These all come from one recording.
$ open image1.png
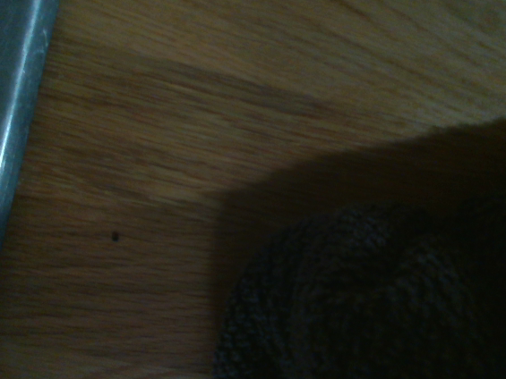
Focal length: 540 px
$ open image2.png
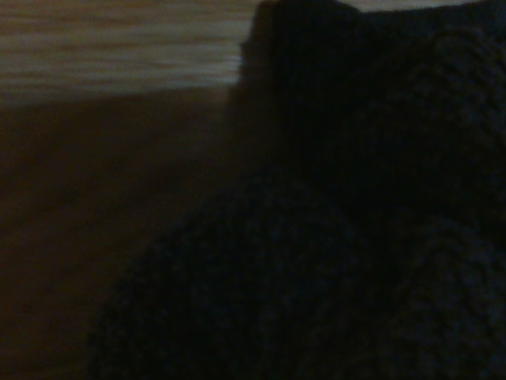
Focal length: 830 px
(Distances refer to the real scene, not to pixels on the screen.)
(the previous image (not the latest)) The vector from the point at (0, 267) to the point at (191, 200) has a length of 65mm.
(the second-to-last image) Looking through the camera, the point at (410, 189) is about 195mm away.
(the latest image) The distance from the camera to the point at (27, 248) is 166mm.
